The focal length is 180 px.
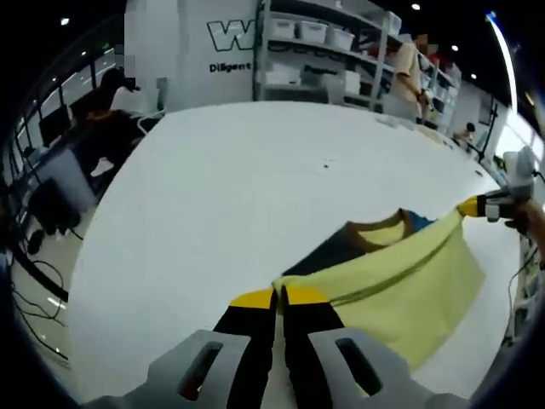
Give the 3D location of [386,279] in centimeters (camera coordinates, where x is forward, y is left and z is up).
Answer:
(16.1, -12.1, -8.3)

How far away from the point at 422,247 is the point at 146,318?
35.5 cm

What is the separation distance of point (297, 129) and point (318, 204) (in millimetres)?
316

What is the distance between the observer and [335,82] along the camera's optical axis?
5.102 ft

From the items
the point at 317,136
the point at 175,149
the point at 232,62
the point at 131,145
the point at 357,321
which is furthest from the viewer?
the point at 232,62

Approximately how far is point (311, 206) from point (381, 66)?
253.3cm

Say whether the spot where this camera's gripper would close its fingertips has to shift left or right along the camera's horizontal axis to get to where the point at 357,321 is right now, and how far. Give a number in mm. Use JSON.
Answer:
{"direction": "right", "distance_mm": 82}

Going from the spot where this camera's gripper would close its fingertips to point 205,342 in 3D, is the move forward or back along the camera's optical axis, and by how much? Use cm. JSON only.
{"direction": "back", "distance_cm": 7.3}

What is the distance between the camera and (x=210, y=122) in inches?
20.80

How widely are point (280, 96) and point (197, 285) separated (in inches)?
94.08

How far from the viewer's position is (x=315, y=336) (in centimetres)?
5.7

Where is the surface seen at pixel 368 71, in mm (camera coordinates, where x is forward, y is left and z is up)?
(2076, -1503, 2173)

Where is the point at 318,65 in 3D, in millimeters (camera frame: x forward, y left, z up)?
(2002, -616, 2010)

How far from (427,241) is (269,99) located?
2326mm

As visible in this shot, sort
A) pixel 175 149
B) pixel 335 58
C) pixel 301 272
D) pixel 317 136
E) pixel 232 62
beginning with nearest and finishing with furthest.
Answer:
pixel 301 272
pixel 175 149
pixel 317 136
pixel 232 62
pixel 335 58

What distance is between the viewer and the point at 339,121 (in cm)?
61.6

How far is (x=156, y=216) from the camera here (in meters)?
0.233

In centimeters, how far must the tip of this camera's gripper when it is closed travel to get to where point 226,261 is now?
9.1

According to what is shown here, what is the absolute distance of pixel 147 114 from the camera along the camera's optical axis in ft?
3.968

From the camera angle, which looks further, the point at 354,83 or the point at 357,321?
the point at 354,83

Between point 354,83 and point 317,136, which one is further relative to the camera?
point 354,83

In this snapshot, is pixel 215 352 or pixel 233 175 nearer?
pixel 215 352

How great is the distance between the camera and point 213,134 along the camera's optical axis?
1.483 feet

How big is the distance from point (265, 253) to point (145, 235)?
0.174 meters

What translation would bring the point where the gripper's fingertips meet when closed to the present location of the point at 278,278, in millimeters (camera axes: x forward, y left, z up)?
(56, -5, -28)

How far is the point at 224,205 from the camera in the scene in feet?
0.846

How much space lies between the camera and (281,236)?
0.225 m
